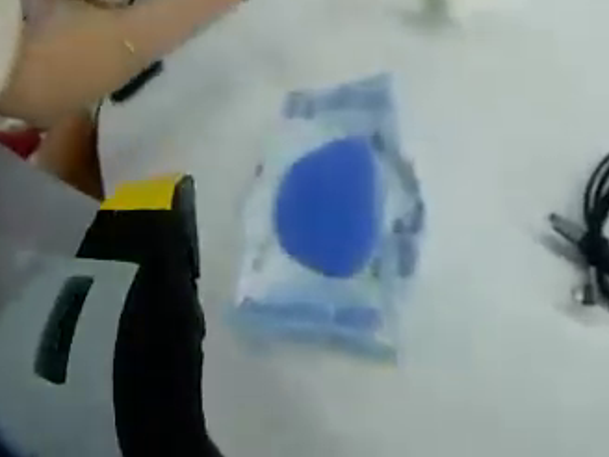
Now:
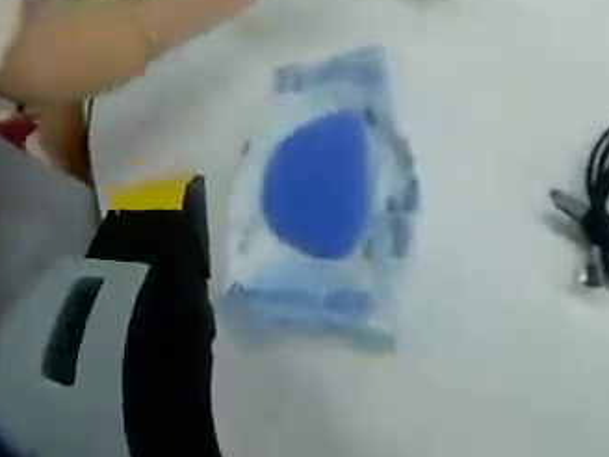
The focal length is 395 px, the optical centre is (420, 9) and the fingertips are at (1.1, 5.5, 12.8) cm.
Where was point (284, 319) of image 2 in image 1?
[293, 332]
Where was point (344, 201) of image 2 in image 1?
[353, 223]
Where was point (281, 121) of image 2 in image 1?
[291, 146]
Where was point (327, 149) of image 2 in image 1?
[336, 173]
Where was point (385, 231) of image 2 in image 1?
[392, 252]
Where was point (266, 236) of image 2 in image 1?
[278, 255]
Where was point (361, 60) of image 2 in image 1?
[369, 88]
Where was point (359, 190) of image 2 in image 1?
[367, 212]
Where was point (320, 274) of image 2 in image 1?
[329, 291]
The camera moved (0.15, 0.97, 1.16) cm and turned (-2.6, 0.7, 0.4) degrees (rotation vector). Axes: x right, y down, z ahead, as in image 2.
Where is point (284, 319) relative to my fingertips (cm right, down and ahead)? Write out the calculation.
Match in image 1: (293, 332)
Lens distortion: too large to triangulate
Depth ≈ 16.4 cm
Right of the camera ≈ -7.8 cm
Down from the camera ≈ 17.8 cm
From the fingertips = (right, down, depth) - fingertips = (-7.8, 17.8, 16.4) - (1.1, 5.5, 12.8) = (-8.9, 12.3, 3.6) cm
Would closing now pinch that exact spot? no
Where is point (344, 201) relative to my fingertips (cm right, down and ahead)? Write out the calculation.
Match in image 1: (353, 223)
Lens distortion: too large to triangulate
Depth ≈ 22.2 cm
Right of the camera ≈ -4.7 cm
Down from the camera ≈ 12.0 cm
From the fingertips = (right, down, depth) - fingertips = (-4.7, 12.0, 22.2) - (1.1, 5.5, 12.8) = (-5.8, 6.5, 9.4) cm
Would closing now pinch that exact spot? no
